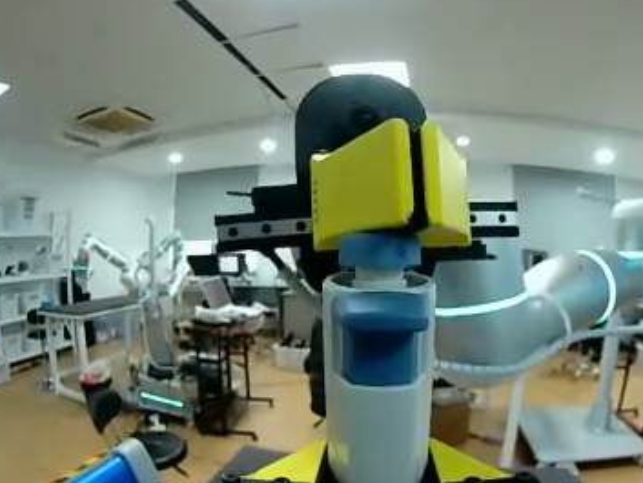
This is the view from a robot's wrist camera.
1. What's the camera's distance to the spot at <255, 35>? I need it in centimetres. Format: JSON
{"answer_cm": 232.9}
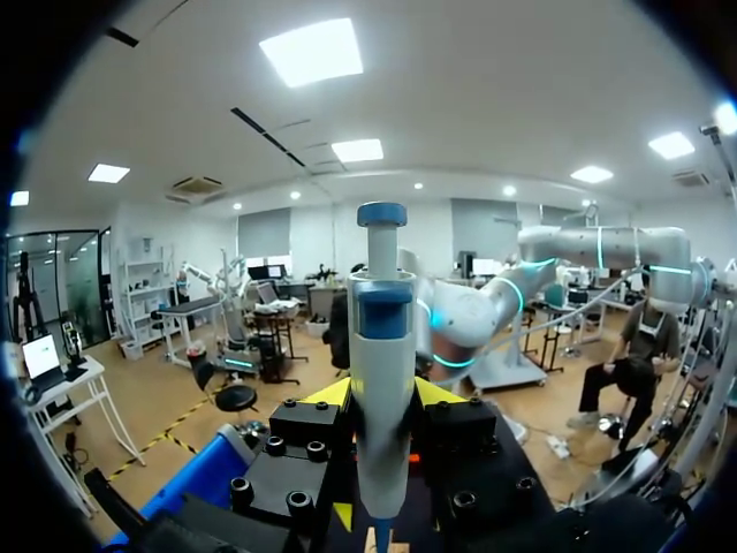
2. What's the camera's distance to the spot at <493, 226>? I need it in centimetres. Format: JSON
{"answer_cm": 517.1}
